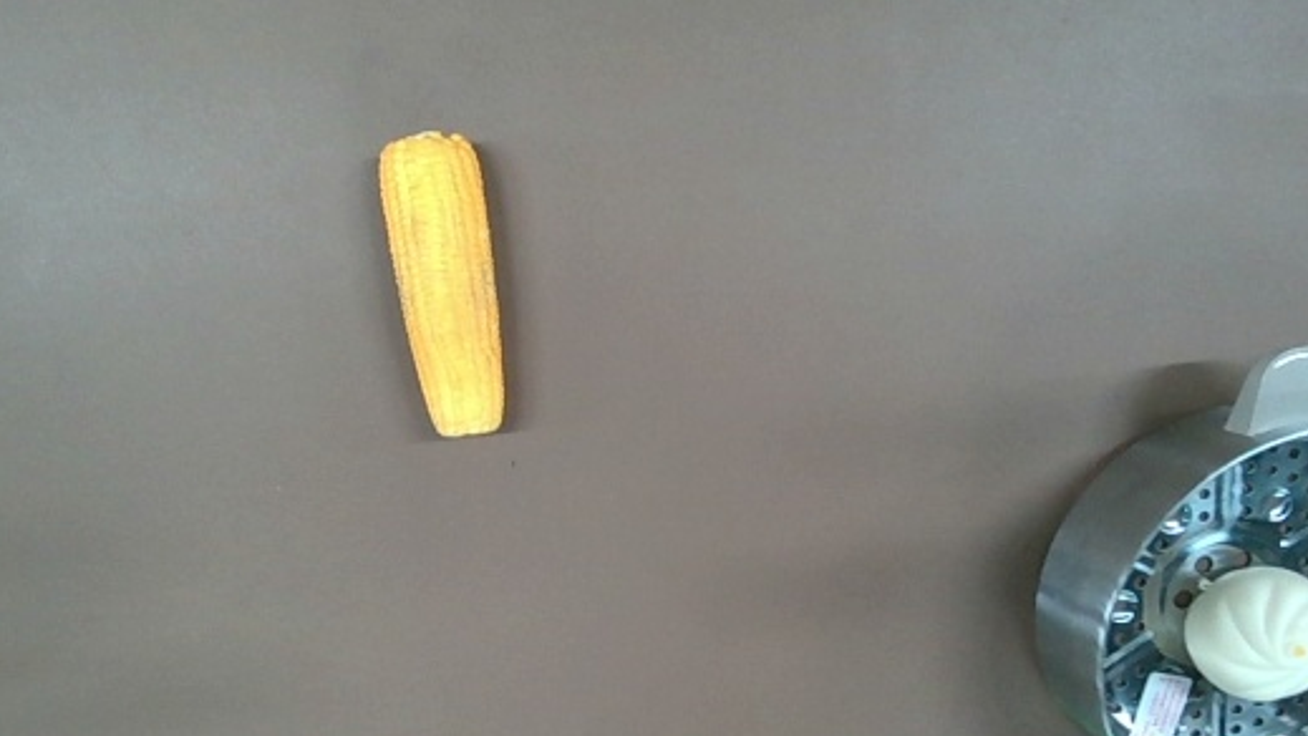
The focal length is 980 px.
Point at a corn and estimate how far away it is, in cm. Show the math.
Location: (432, 185)
Edge pixels: (424, 135), (464, 435)
Size in pixels = √((464 − 424)² + (435 − 135)²) = 303 px
Actual size ≈ 15.2 cm
Depth = focal length × actual size / size in pixels = 980 × 15.2 / 303 = 49.2 cm
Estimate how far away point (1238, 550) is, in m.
0.587
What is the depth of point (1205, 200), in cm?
54.0
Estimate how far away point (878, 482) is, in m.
0.572
